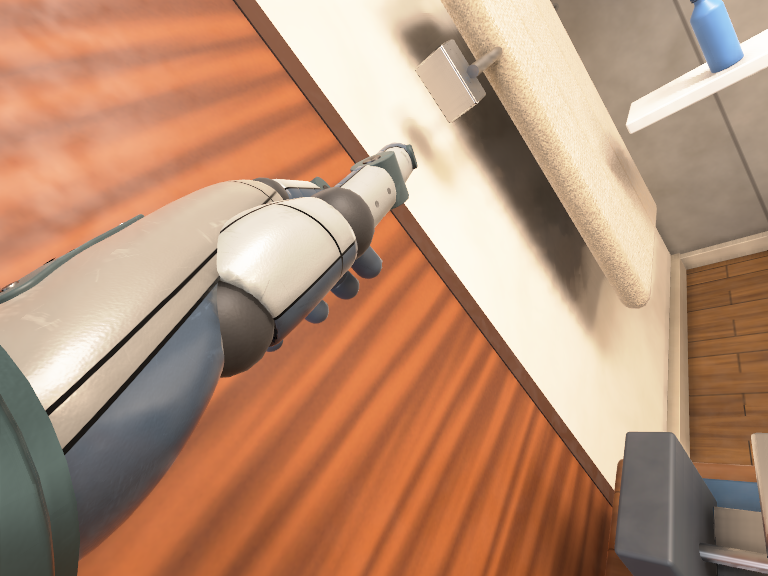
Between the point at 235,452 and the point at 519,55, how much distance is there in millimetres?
918

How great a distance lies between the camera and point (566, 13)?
1.68 metres

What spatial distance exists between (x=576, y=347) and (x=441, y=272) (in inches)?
29.16

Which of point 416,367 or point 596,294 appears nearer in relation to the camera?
point 416,367

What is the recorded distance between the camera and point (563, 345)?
105.7 centimetres

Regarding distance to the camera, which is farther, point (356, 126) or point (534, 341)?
point (534, 341)

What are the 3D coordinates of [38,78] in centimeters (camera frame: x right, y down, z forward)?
(-26.7, -16.2, 30.2)

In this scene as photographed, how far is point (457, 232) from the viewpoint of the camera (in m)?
0.87

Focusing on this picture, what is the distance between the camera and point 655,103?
36.95 inches

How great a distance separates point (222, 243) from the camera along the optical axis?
8.4 cm

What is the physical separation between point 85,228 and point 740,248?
2.50 m

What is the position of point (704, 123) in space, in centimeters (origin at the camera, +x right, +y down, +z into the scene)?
(138.0, -70.8, 168.7)

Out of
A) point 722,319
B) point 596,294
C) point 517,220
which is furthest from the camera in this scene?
point 722,319

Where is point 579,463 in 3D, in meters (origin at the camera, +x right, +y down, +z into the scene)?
(0.332, 0.298, 0.666)

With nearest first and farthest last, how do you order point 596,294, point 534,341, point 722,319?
point 534,341, point 596,294, point 722,319

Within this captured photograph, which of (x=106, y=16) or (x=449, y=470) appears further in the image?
(x=449, y=470)

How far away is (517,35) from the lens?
86.5 centimetres

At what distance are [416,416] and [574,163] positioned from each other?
73.1 centimetres

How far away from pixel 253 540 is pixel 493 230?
0.84 m

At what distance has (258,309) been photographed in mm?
82

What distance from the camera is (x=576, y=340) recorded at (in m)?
1.11

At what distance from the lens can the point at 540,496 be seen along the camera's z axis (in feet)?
1.88

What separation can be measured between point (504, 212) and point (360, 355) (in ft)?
2.45
